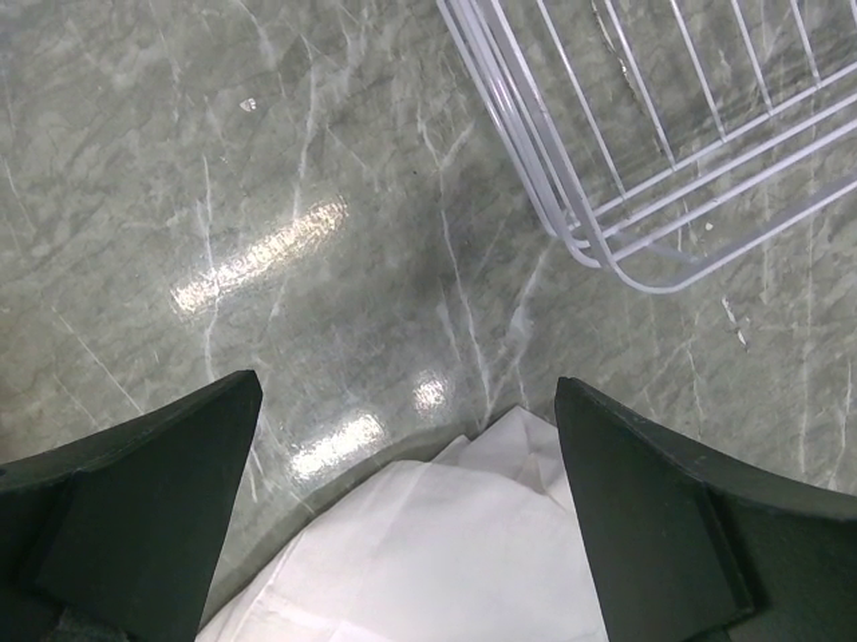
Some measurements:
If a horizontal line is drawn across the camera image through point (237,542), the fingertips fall above it.
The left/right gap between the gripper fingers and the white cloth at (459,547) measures 0.02 m to the right.
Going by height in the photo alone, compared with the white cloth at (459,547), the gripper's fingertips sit higher.
